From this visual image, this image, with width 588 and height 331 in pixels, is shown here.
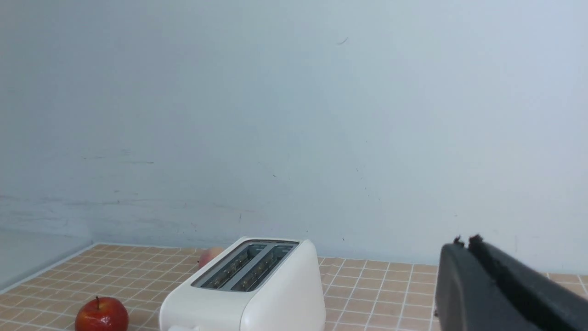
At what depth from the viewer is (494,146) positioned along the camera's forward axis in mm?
760

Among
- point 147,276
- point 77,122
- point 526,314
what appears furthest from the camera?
point 77,122

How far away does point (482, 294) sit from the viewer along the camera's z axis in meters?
0.09

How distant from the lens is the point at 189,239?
3.459 feet

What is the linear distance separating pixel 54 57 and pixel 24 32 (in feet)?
0.36

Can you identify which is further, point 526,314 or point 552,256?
point 552,256

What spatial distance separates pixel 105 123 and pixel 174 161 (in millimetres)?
207

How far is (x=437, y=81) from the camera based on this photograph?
0.76m

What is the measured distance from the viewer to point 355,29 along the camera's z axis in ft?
2.58

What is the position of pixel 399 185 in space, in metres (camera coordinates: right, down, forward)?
(0.194, 0.025, 0.836)

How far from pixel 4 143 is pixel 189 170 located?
60.7cm

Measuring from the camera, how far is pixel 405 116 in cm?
79.8

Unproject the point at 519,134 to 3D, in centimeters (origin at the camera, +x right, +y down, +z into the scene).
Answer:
(38.4, -6.9, 74.1)

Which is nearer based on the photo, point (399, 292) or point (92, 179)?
point (399, 292)

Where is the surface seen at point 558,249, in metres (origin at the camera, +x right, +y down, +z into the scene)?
(0.467, 0.140, 0.764)

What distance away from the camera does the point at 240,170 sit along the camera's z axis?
3.117ft

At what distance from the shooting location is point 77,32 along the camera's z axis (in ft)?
3.26

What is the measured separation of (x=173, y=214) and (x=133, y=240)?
0.16 meters

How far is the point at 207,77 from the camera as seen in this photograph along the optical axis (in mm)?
913

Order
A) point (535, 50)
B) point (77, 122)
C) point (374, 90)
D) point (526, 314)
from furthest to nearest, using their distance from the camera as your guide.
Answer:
point (77, 122) > point (374, 90) > point (535, 50) > point (526, 314)

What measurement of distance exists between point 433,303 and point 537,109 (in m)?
0.38

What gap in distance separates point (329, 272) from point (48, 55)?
2.839 ft

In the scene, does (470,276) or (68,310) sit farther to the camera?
(68,310)
